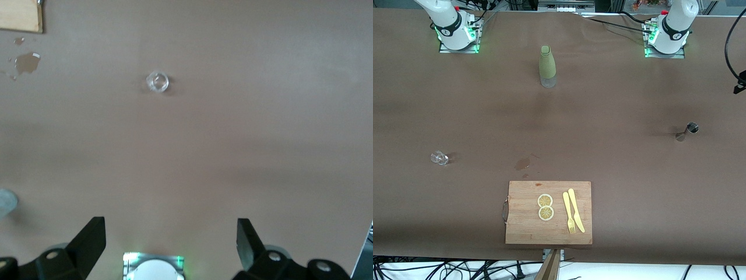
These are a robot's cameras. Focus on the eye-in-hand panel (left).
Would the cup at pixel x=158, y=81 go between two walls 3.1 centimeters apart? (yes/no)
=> No.
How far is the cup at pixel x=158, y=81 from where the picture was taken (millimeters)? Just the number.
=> 589
